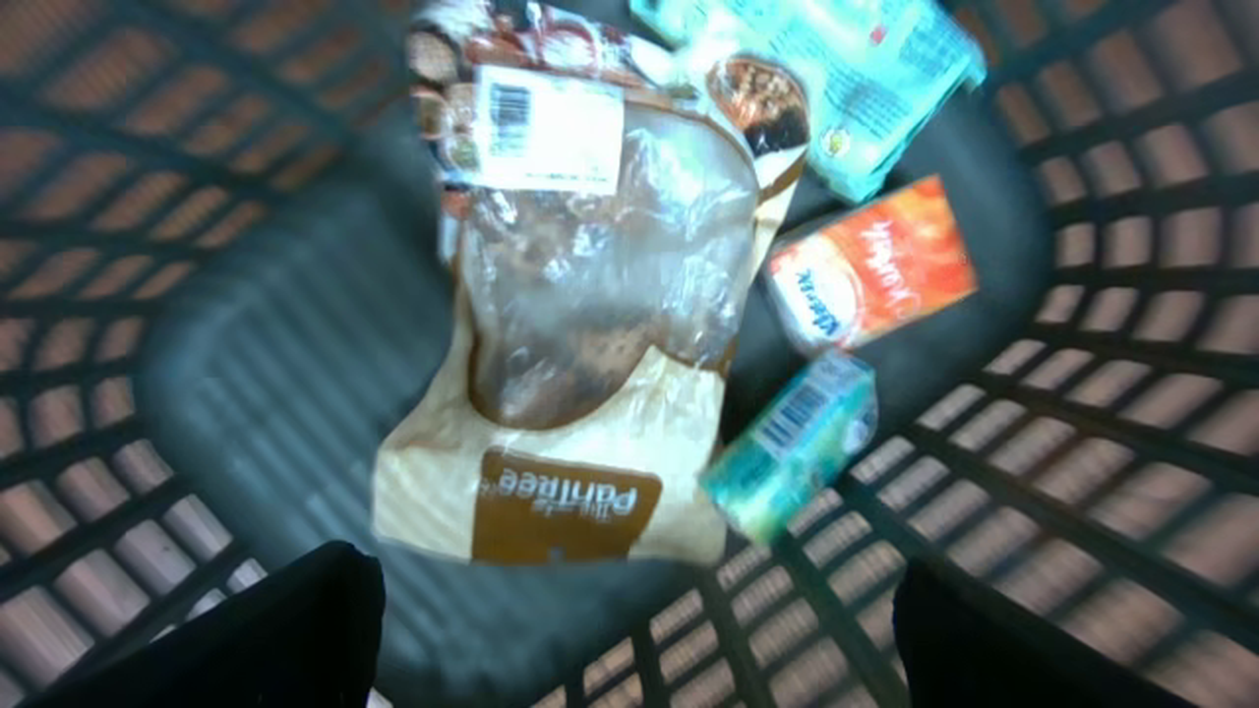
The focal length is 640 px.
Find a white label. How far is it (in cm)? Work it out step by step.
Location: (547, 130)
Edge pixels: (477, 126), (621, 135)
Span in the image = √((621 - 477)² + (135 - 126)²) = 144 px
Actual span ≈ 5.0 cm
Depth = focal length · actual span / span in the image = 640 · 5.0 / 144 = 22.2 cm
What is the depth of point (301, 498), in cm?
28.2
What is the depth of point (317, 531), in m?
0.284
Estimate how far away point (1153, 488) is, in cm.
18.4
